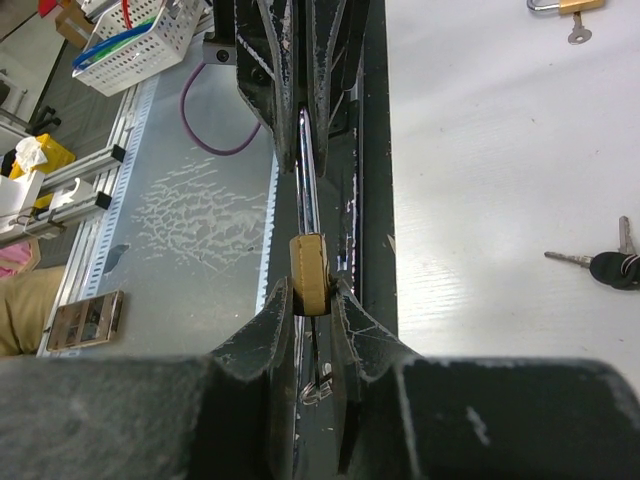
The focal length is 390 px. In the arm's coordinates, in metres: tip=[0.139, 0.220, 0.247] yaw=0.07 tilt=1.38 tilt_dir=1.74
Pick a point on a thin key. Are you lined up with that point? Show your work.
Thin key: pixel (581, 34)
Spot straight below the gripper: (315, 285)
Error right in the image ≈ 0.185 m
Error up in the image ≈ 0.314 m
Image right, in the arm's axes = (cos(yaw), sin(yaw)) = (cos(0.07), sin(0.07)) = (0.998, 0.070)
Image up, in the arm's axes = (-sin(yaw), cos(yaw)) = (-0.070, 0.998)
Move = error right · image right + error up · image up = 0.185 · (0.998, 0.070) + 0.314 · (-0.070, 0.998) = (0.163, 0.326) m
Goal = tip + move = (0.139, 0.220) + (0.163, 0.326) = (0.302, 0.546) m
Distance to move = √(0.163² + 0.326²) = 0.364 m
Lined up (within 0.02 m)? 0.364 ≥ 0.02, so no
